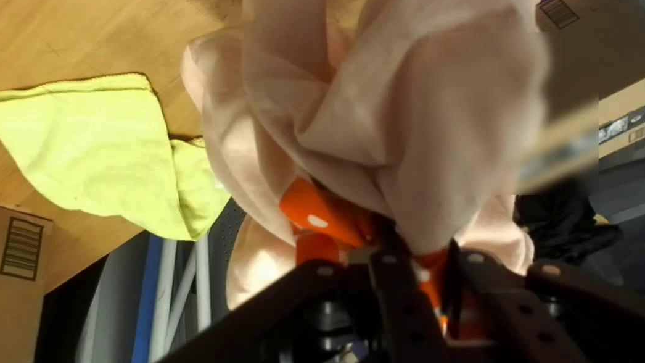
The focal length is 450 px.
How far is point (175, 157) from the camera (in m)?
0.512
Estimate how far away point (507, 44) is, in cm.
13.3
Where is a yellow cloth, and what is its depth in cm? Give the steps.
Pixel: (80, 130)
Edges: (47, 84), (184, 240)
Size in the image = √((184 − 47)² + (240 − 84)²) = 208 px
Real size ≈ 22.5 cm
Depth = focal length × real size ÷ size in the image = 450 × 22.5 ÷ 208 = 48.7 cm
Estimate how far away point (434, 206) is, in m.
0.135
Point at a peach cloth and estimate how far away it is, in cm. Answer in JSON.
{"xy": [390, 112], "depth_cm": 14.2}
